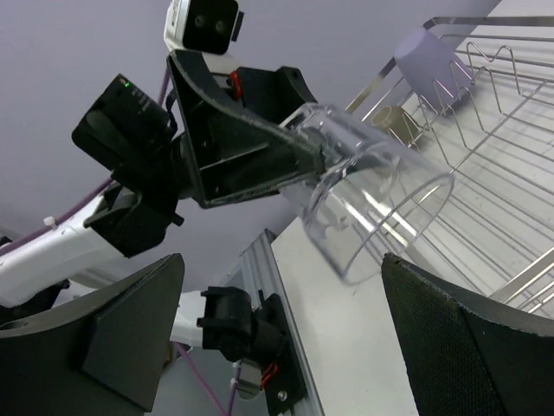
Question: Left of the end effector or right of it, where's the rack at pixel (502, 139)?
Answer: right

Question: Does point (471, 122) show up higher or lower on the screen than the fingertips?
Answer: higher

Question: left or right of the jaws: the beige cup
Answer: right

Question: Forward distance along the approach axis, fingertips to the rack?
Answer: about 0.272 m

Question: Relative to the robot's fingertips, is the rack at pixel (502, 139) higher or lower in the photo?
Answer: higher

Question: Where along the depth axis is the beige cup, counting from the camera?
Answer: about 0.523 m

